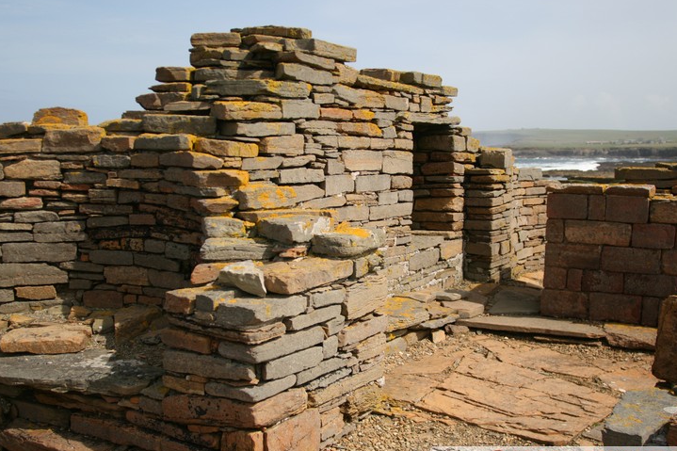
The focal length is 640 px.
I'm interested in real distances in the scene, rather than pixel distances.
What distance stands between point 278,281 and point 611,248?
6068mm

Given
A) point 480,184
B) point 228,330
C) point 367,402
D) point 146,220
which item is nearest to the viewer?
point 228,330

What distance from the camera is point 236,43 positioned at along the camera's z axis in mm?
8773

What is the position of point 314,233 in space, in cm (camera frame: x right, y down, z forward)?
(-24, 7, 637)

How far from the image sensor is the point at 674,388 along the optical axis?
567 cm

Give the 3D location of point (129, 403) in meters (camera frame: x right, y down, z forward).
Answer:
(-1.93, 1.65, 5.94)

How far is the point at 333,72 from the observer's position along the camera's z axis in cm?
874

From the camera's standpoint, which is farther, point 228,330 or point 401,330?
point 401,330

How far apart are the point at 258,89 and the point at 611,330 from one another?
5.85 metres

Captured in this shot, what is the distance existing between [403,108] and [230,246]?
16.2 feet

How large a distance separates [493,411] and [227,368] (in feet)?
9.75

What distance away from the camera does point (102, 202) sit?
8.22 metres

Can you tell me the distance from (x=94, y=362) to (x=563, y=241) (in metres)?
6.77

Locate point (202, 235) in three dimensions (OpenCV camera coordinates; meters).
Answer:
(-1.48, 0.11, 7.00)

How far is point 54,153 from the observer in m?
8.21

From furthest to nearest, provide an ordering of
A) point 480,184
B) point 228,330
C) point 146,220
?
point 480,184 > point 146,220 > point 228,330

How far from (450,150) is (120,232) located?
6.29m

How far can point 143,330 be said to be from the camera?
7559 mm

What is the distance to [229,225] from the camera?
22.2 ft

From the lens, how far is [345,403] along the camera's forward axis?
614 cm

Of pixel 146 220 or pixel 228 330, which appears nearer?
pixel 228 330

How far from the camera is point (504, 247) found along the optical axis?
1281 centimetres

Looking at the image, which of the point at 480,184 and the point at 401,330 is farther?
the point at 480,184
